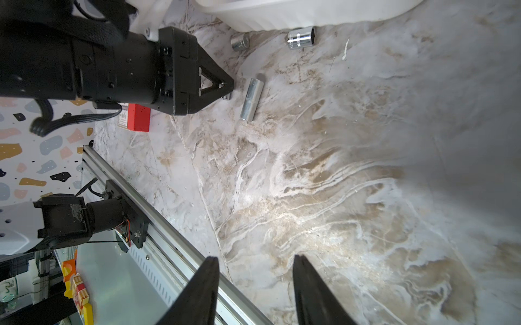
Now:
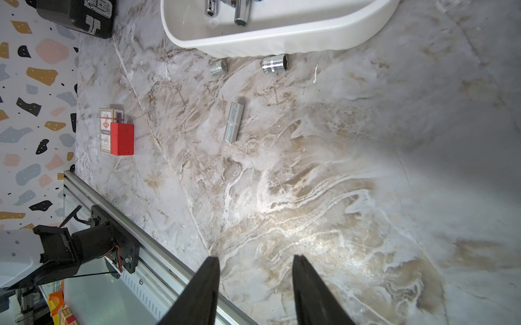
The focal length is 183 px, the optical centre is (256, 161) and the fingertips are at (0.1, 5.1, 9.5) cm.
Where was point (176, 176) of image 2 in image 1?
[189, 154]
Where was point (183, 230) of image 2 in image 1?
[192, 210]
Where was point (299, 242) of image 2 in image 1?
[311, 230]
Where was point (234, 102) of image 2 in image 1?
[254, 79]
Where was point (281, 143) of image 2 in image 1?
[301, 124]
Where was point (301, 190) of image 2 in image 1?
[319, 175]
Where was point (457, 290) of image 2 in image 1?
[492, 298]
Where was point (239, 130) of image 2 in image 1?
[257, 109]
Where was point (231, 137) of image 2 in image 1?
[247, 115]
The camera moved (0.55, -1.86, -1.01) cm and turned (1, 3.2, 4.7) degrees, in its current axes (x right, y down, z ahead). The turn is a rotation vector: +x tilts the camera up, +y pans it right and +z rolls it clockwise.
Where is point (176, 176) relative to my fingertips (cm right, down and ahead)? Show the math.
Match in image 1: (189, 154)
Lens distortion: small, but non-square pixels can throw off triangulation
Depth ~ 31.6 cm
Right of the camera ~ -13.8 cm
Down from the camera ~ 2.4 cm
From the fingertips = (right, down, depth) - fingertips = (-13.8, 2.4, 31.6) - (0.1, 5.1, 9.5) = (-13.9, -2.7, 22.1) cm
Between the fingers? no
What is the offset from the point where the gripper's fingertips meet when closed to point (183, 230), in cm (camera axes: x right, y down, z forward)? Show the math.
Match in image 1: (192, 210)
Lens distortion: small, but non-square pixels can throw off triangulation
Depth ~ 31.5 cm
Right of the camera ~ -12.5 cm
Down from the camera ~ 11.1 cm
From the fingertips = (right, down, depth) - fingertips = (-12.5, 11.1, 31.5) - (0.1, 5.1, 9.5) = (-12.6, 6.0, 22.0) cm
Between the fingers? no
